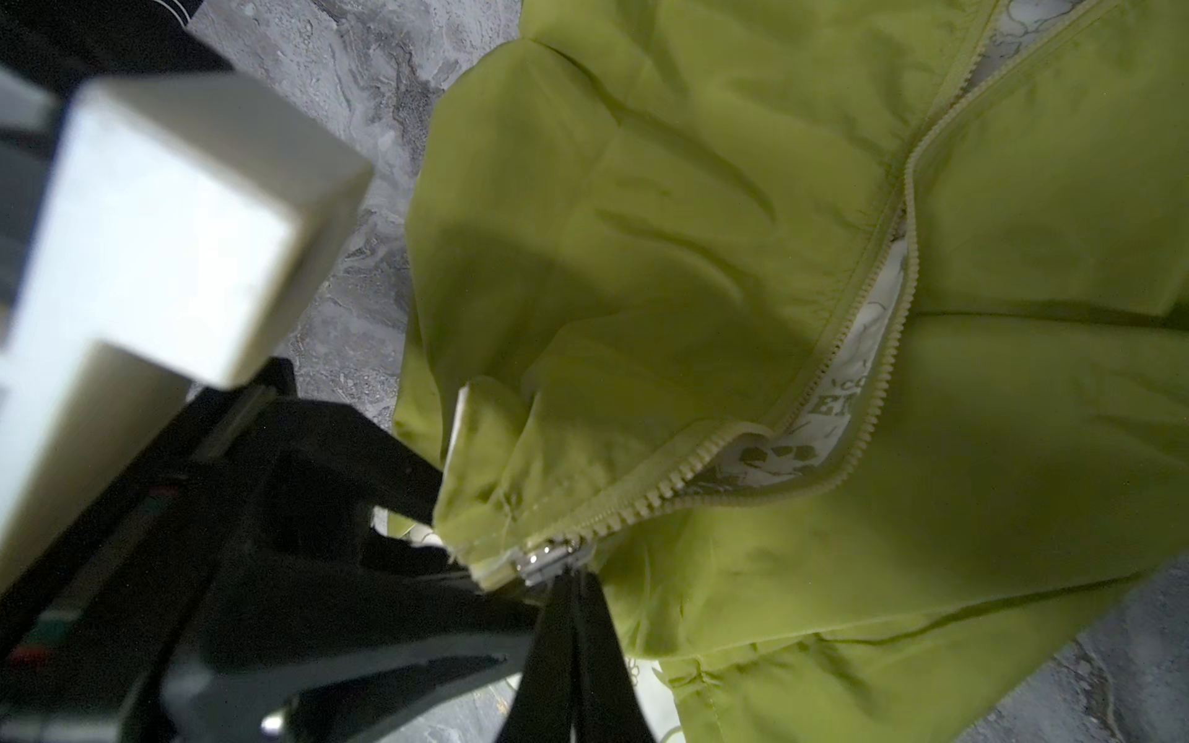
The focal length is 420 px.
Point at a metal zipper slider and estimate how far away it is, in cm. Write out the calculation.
Pixel: (539, 566)
Endpoints: (517, 573), (592, 545)
Apparent size = √((592 - 517)² + (573 - 545)²) = 80 px
Physical size ≈ 1.9 cm
Depth = focal length · physical size / apparent size = 420 · 1.9 / 80 = 10.0 cm
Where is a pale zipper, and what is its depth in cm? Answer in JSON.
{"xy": [571, 548], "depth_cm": 9.7}
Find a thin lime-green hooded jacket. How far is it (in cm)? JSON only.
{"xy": [799, 342], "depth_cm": 20.4}
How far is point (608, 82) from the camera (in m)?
0.22
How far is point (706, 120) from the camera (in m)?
0.22
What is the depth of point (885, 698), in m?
0.19
